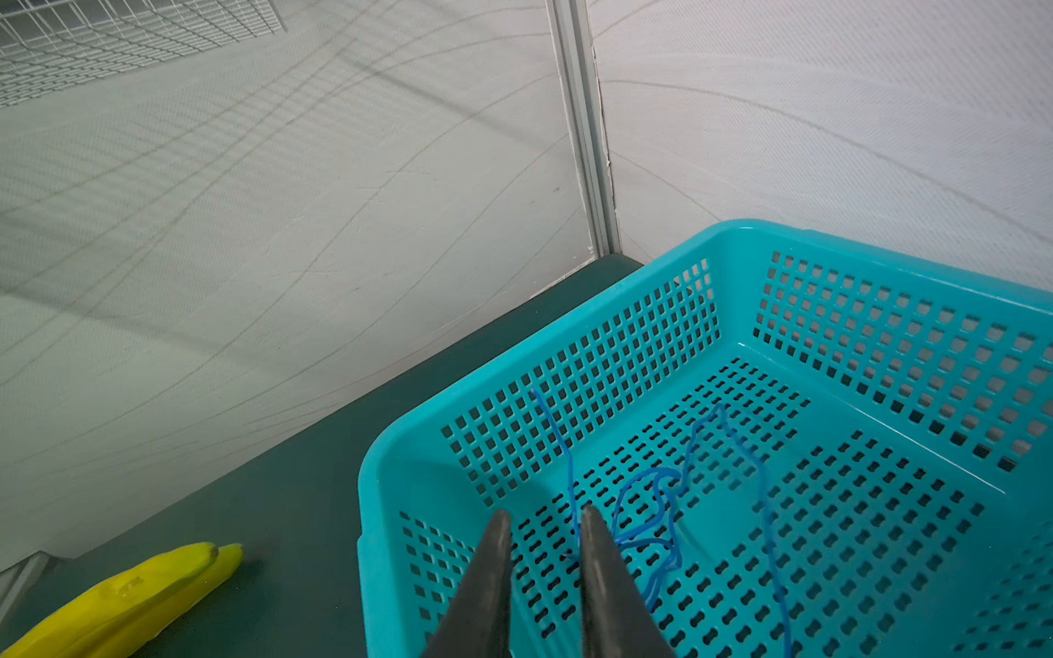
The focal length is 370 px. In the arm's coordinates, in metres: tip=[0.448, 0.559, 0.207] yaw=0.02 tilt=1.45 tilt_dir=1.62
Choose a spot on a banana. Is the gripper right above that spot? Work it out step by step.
Banana: pixel (111, 601)
Spot straight below the gripper: below the image
Offset right in the image ≈ -0.333 m
Offset up in the image ≈ 0.063 m
Image right, in the arm's axes = (cos(yaw), sin(yaw)) = (cos(0.02), sin(0.02)) = (1.000, 0.020)
Image up, in the arm's axes = (-sin(yaw), cos(yaw)) = (-0.020, 1.000)
Move = offset right × image right + offset up × image up = -0.333 × (1.000, 0.020) + 0.063 × (-0.020, 1.000) = (-0.334, 0.056) m
Goal = tip + move = (0.448, 0.559) + (-0.334, 0.056) = (0.114, 0.615) m
Length of the move = √((-0.334)² + 0.056²) = 0.339 m
Lined up (within 0.02 m)? 0.339 ≥ 0.02, so no
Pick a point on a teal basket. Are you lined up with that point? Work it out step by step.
Teal basket: pixel (875, 359)
Spot straight below the gripper: below the image
Offset right in the image ≈ 0.213 m
Offset up in the image ≈ 0.149 m
Image right, in the arm's axes = (cos(yaw), sin(yaw)) = (cos(0.02), sin(0.02)) = (1.000, 0.020)
Image up, in the arm's axes = (-sin(yaw), cos(yaw)) = (-0.020, 1.000)
Move = offset right × image right + offset up × image up = 0.213 × (1.000, 0.020) + 0.149 × (-0.020, 1.000) = (0.210, 0.153) m
Goal = tip + move = (0.448, 0.559) + (0.210, 0.153) = (0.658, 0.712) m
Length of the move = √(0.210² + 0.153²) = 0.260 m
Lined up (within 0.02 m)? 0.260 ≥ 0.02, so no
